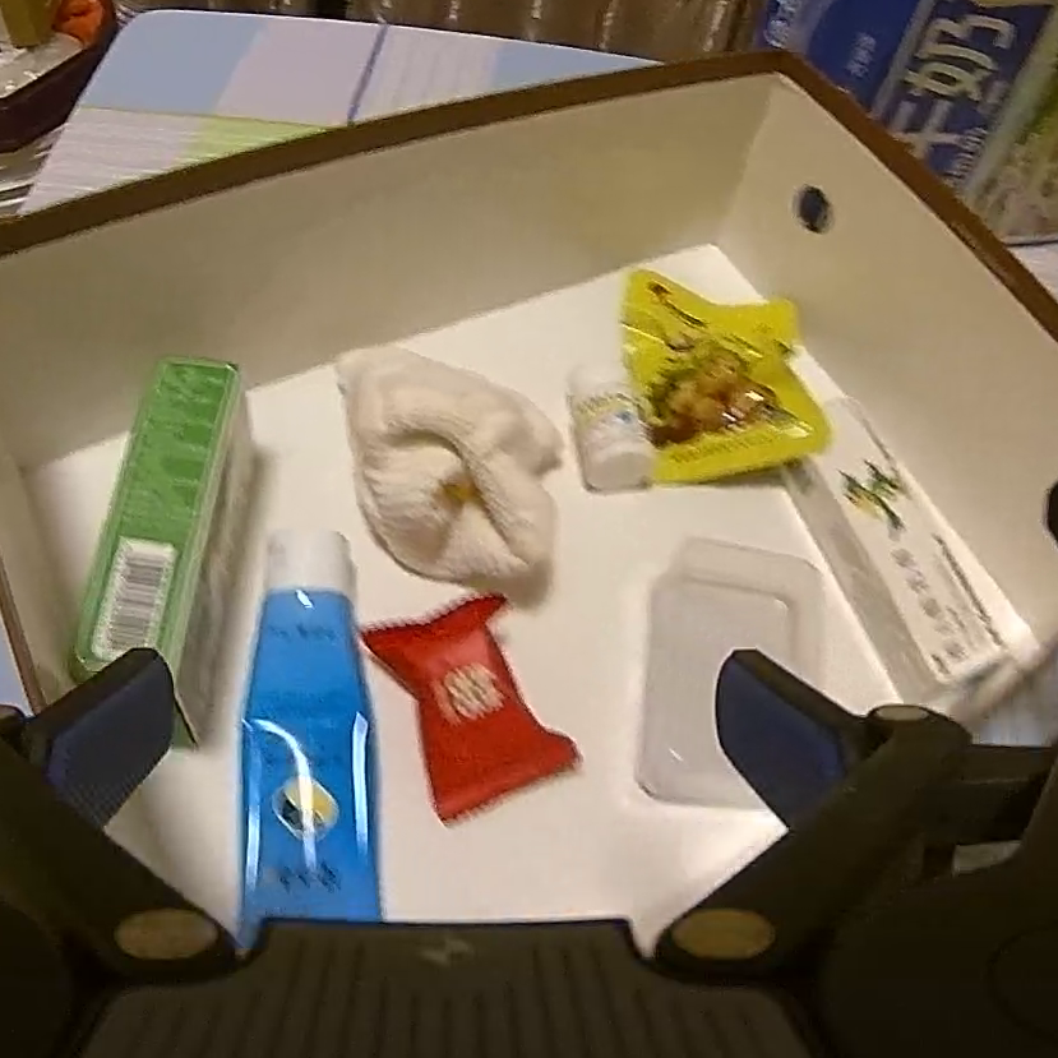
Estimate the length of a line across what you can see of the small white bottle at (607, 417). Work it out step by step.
True span ≈ 4.5 cm
Opposite edges: (598, 377), (624, 492)
Span in the image = sqrt((624 - 598)^2 + (492 - 377)^2) = 118 px
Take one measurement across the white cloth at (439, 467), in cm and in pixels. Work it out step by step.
True span ≈ 6.1 cm
Opposite edges: (355, 461), (541, 475)
Span in the image = sqrt((541 - 355)^2 + (475 - 461)^2) = 187 px
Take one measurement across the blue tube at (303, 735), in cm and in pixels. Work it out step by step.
True span ≈ 4.2 cm
Opposite edges: (238, 735), (373, 735)
Span in the image = 373 - 238 = 135 px
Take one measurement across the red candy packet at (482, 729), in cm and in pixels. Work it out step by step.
True span ≈ 6.3 cm
Opposite edges: (430, 616), (512, 794)
Span in the image = sqrt((512 - 430)^2 + (794 - 616)^2) = 196 px
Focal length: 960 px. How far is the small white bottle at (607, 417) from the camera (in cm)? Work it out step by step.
Distance = focal length * true span / span in the image = 960 * 4.5 / 118 = 36.6 cm
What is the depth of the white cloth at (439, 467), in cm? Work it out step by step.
Distance = focal length * true span / span in the image = 960 * 6.1 / 187 = 31.3 cm
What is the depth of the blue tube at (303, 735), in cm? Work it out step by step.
Distance = focal length * true span / span in the image = 960 * 4.2 / 135 = 29.9 cm
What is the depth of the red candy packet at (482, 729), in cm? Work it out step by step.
Distance = focal length * true span / span in the image = 960 * 6.3 / 196 = 30.9 cm
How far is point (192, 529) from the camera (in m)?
0.273
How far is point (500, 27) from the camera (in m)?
1.475
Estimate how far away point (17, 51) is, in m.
0.874
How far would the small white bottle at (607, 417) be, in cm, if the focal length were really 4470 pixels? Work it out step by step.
Distance = focal length * true span / span in the image = 4470 * 4.5 / 118 = 170.5 cm
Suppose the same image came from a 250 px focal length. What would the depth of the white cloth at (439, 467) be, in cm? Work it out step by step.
Distance = focal length * true span / span in the image = 250 * 6.1 / 187 = 8.2 cm
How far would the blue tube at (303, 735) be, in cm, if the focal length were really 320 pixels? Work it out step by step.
Distance = focal length * true span / span in the image = 320 * 4.2 / 135 = 10.0 cm
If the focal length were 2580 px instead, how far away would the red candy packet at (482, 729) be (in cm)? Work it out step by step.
Distance = focal length * true span / span in the image = 2580 * 6.3 / 196 = 82.9 cm
